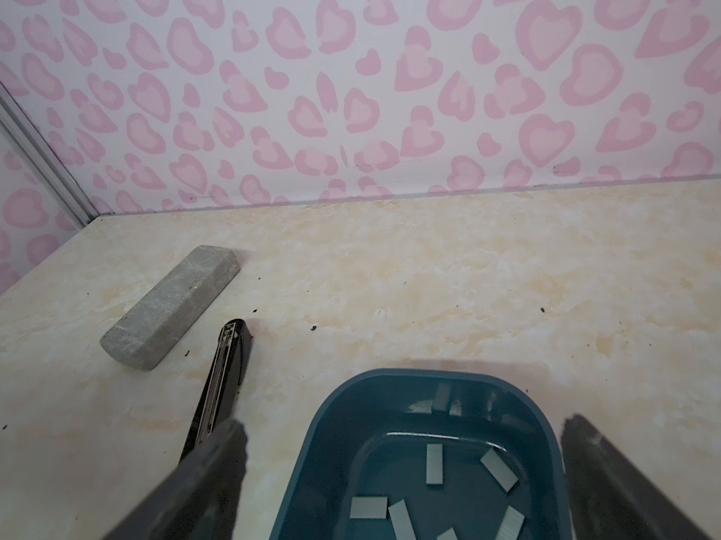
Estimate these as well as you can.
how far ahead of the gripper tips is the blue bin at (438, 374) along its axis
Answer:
about 13.5 cm
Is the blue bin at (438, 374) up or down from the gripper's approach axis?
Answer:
down
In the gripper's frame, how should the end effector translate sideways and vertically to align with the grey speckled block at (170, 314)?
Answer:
left by 26.0 cm, down by 19.2 cm
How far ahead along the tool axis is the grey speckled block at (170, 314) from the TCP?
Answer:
about 28.1 cm
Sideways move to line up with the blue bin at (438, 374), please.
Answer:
right by 3.0 cm
